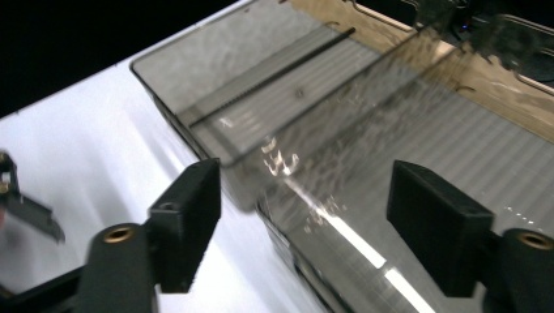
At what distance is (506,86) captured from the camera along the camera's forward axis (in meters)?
0.259

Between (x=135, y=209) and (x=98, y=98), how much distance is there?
17.5cm

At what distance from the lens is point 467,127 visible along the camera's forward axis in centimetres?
26.0

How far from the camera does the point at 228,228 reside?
0.231 metres

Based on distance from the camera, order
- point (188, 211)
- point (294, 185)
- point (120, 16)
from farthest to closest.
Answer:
point (120, 16), point (294, 185), point (188, 211)

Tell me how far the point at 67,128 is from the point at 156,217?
0.332m

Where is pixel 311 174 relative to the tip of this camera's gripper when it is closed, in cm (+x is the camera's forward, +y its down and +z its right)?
(7.8, 0.3, 1.5)

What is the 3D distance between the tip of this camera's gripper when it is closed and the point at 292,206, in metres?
0.090

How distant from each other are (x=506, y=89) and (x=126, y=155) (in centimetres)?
37.2

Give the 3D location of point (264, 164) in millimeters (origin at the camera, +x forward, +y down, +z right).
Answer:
(194, 5, -8)

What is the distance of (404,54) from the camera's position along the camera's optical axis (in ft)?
0.773

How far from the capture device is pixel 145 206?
0.251 meters

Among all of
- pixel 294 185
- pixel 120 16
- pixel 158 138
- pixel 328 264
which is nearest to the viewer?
pixel 294 185

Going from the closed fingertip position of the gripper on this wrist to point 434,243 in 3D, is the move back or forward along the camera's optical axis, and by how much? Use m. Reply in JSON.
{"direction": "back", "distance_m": 0.036}

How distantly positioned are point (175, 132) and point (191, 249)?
0.802ft

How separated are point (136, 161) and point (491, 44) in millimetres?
347

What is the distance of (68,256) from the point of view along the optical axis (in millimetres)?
233

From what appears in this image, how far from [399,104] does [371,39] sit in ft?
0.517

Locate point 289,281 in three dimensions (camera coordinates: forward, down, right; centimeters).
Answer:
(20.3, 8.9, 1.0)

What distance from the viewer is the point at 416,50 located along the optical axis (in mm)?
246

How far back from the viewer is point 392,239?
21.1cm

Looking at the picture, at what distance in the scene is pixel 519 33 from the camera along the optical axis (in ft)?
0.757

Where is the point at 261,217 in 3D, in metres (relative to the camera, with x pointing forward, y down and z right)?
(0.152, 0.032, -0.008)

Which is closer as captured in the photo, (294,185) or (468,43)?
(294,185)

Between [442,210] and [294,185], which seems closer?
[442,210]

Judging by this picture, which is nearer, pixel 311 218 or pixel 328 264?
pixel 328 264

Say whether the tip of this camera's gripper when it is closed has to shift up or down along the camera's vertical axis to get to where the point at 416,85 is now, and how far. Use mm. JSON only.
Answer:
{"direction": "up", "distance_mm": 62}
